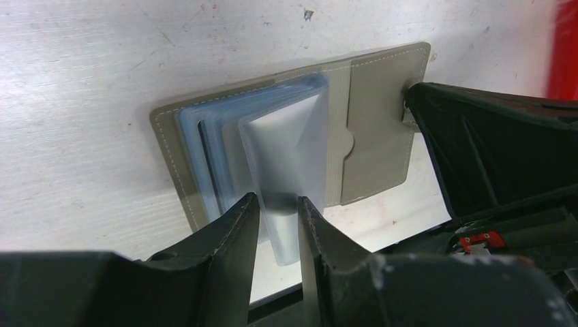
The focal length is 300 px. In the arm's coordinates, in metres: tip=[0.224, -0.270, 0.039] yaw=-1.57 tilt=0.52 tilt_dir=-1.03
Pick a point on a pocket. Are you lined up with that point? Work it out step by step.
Pocket: pixel (287, 143)
Where the gripper would land: (273, 194)
Offset right in the picture ≈ 0.009 m
Offset up in the picture ≈ 0.027 m
Picture right, in the arm's axes = (cos(yaw), sin(yaw)) = (cos(-1.57), sin(-1.57)) = (0.001, -1.000)
Picture up, in the arm's axes = (-sin(yaw), cos(yaw)) = (1.000, 0.001)
Move = offset right × picture right + offset up × picture up = 0.009 × (0.001, -1.000) + 0.027 × (1.000, 0.001) = (0.027, -0.009) m
Goal = tip + move = (0.224, -0.270) + (0.027, -0.009) = (0.251, -0.279) m
Length of the move = √(0.027² + (-0.009)²) = 0.028 m
Lined up (within 0.02 m)? 0.028 ≥ 0.02, so no
